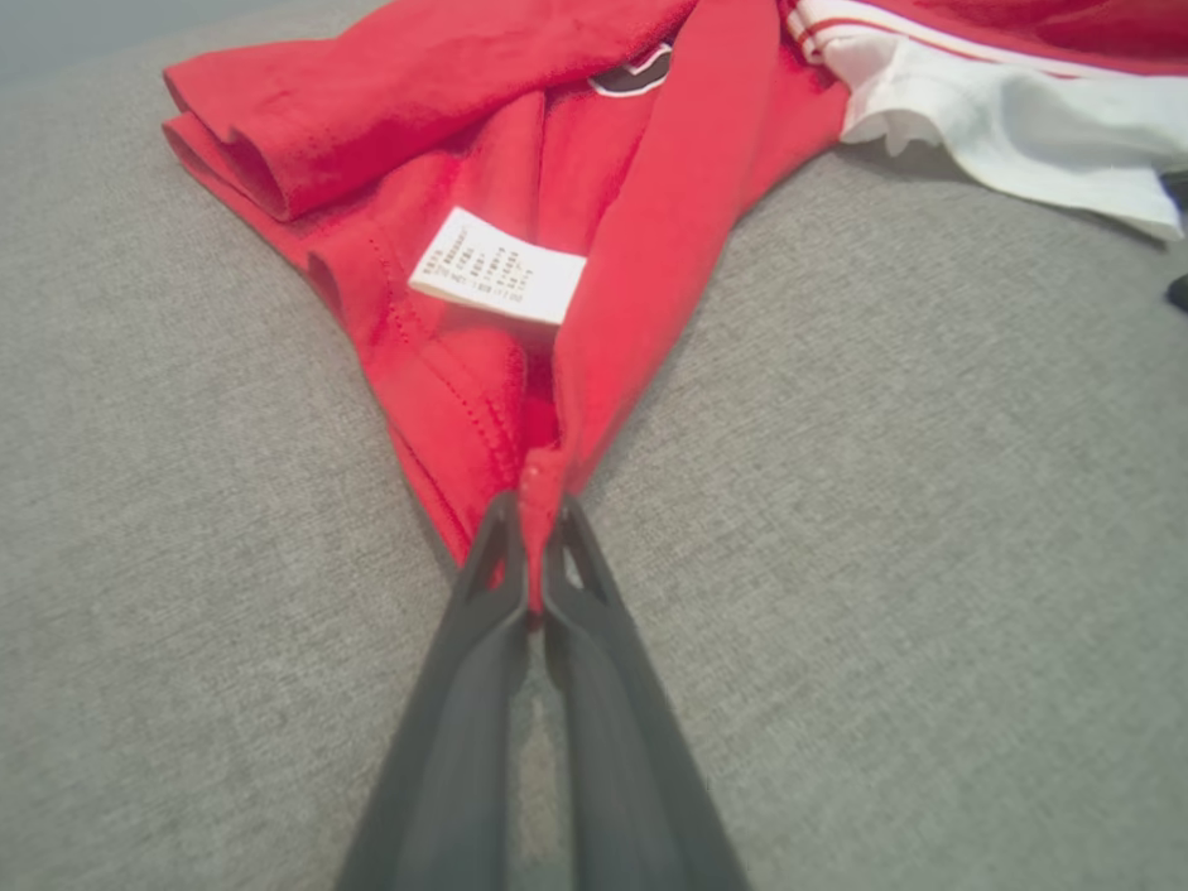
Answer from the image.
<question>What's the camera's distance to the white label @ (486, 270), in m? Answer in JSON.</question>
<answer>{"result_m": 0.127}</answer>
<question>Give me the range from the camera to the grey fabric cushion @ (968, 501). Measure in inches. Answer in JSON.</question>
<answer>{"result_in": 5.3}</answer>
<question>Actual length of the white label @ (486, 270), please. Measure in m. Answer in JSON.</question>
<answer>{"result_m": 0.030}</answer>
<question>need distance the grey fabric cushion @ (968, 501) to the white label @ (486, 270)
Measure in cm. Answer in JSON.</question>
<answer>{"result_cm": 11.5}</answer>
